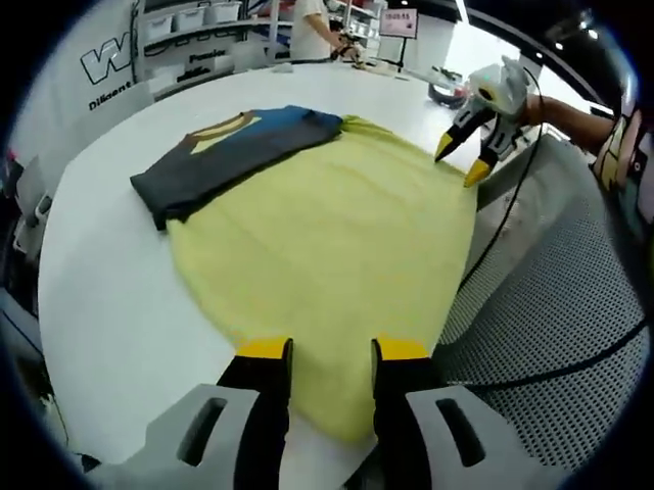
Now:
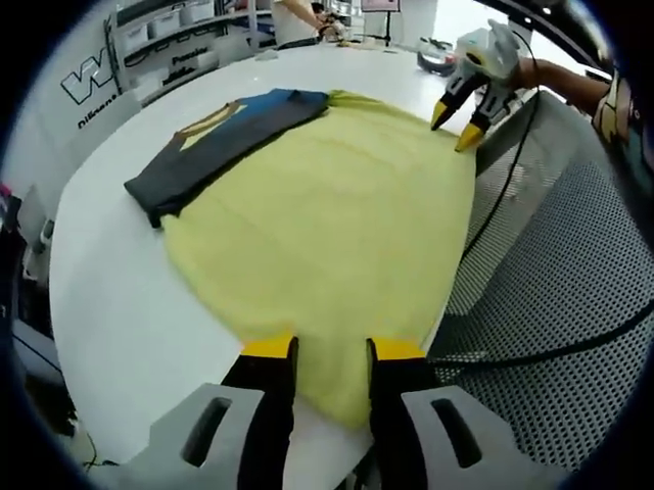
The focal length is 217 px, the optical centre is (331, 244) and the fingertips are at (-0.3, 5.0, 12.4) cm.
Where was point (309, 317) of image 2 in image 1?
[309, 335]
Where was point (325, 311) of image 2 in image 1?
[325, 331]
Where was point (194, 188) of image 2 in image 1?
[203, 196]
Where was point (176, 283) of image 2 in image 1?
[177, 289]
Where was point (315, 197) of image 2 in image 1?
[324, 222]
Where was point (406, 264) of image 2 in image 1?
[406, 294]
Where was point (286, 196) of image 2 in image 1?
[296, 218]
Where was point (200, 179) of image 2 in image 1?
[210, 188]
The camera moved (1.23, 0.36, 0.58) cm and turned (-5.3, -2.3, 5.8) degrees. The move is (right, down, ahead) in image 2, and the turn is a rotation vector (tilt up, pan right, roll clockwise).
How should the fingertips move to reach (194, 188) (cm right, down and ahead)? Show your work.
Match in image 1: (203, 196)
Lens distortion: too large to triangulate
Depth by eye ≈ 18.2 cm
Right of the camera ≈ -13.8 cm
Down from the camera ≈ -5.7 cm
From the fingertips = (right, down, depth) − fingertips = (-13.8, -5.7, 18.2) − (-0.3, 5.0, 12.4) = (-13.5, -10.7, 5.8) cm
Between the fingers? no
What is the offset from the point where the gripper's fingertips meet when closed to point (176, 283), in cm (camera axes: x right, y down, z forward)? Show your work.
Match in image 1: (177, 289)
Lens distortion: too large to triangulate
Depth by eye ≈ 13.8 cm
Right of the camera ≈ -12.3 cm
Down from the camera ≈ 3.0 cm
From the fingertips = (right, down, depth) − fingertips = (-12.3, 3.0, 13.8) − (-0.3, 5.0, 12.4) = (-12.0, -2.0, 1.4) cm
Between the fingers? no
